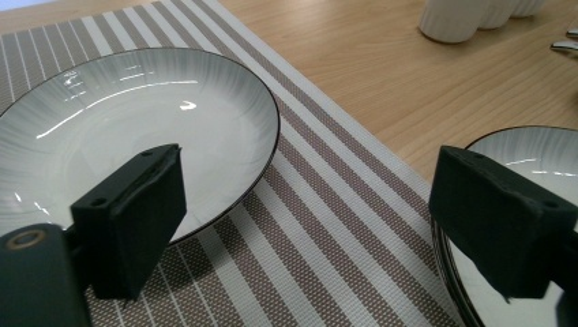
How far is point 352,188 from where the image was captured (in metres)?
0.20

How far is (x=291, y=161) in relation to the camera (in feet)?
0.70

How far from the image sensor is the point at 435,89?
0.899 ft

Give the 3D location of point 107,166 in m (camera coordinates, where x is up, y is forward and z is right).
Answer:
(-0.003, 0.199, -0.123)

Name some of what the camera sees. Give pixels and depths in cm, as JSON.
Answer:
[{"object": "grey-white plate", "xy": [128, 123], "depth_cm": 22.3}]

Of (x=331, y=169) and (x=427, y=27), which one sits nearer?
(x=331, y=169)

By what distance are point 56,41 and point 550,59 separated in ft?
1.70

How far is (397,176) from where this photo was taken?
21.0 centimetres

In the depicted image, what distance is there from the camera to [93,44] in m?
0.30

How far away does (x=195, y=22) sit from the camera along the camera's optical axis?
33.3 cm

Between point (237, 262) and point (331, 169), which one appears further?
point (331, 169)

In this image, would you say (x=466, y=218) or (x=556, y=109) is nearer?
(x=466, y=218)

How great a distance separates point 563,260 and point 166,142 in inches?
8.57

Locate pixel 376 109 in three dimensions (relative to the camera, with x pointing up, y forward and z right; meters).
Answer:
(0.046, 0.253, 0.076)

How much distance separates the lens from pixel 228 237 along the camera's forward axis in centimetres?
17.7

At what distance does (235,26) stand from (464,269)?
314 mm

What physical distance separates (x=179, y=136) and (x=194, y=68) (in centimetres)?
6.3

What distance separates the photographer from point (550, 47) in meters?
0.33
